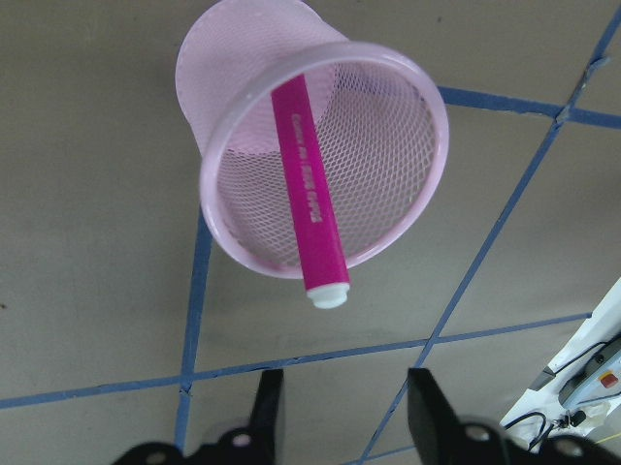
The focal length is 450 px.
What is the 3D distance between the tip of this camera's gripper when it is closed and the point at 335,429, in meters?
0.379

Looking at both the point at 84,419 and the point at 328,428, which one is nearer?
the point at 84,419

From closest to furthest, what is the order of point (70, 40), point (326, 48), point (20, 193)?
point (326, 48)
point (70, 40)
point (20, 193)

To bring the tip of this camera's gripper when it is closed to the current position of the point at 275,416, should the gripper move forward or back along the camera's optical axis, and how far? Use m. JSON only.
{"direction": "back", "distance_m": 0.033}

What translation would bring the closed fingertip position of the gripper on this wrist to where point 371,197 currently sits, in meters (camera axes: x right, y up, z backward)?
(0.013, 0.073, -0.033)

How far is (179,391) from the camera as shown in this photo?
14.20 inches

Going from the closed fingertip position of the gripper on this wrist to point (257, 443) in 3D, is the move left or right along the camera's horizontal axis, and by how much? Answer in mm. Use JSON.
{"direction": "left", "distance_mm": 25}

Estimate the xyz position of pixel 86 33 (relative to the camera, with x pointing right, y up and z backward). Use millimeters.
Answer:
(-94, 83, -188)

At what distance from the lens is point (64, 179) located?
0.223 m

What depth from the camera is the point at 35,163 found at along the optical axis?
0.213 m

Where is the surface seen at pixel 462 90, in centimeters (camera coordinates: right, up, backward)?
(9.1, 8.6, -27.4)

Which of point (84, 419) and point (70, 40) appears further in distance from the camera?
point (84, 419)

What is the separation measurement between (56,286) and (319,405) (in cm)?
28.8

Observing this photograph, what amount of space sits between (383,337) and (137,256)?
0.792 ft

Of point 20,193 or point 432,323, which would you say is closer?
point 20,193

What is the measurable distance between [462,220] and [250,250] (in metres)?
0.231

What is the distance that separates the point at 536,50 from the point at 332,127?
0.490 feet

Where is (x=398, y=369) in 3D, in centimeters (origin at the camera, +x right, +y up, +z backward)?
(8.8, -14.2, -46.6)

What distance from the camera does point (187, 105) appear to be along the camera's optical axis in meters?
0.210

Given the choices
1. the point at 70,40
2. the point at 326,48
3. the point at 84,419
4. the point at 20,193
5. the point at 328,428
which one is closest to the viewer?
the point at 326,48

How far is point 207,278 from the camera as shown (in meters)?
0.296

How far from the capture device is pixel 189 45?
0.199m

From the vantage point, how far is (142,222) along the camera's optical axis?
0.253 metres

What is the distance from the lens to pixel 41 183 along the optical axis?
22.0cm

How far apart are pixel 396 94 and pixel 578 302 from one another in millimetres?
464

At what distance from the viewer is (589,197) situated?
0.391 m

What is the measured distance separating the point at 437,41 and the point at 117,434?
373 millimetres
